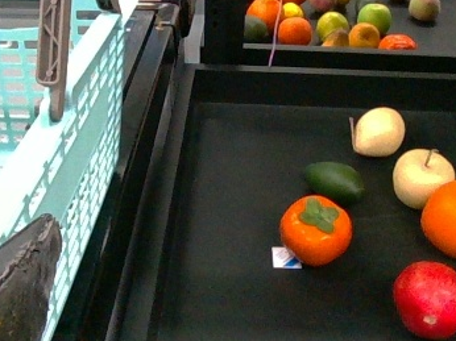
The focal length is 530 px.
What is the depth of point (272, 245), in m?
0.679
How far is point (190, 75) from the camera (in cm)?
93.6
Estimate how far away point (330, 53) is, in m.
1.051
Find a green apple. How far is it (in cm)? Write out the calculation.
Location: (374, 13)
Opposite edges: (361, 8), (390, 24)
Apparent span = sqrt((390 - 361)^2 + (24 - 8)^2) = 33 px
Actual span: about 8.1 cm
Distance from the camera = focal length * actual span / apparent span = 530 * 8.1 / 33 = 130.1 cm
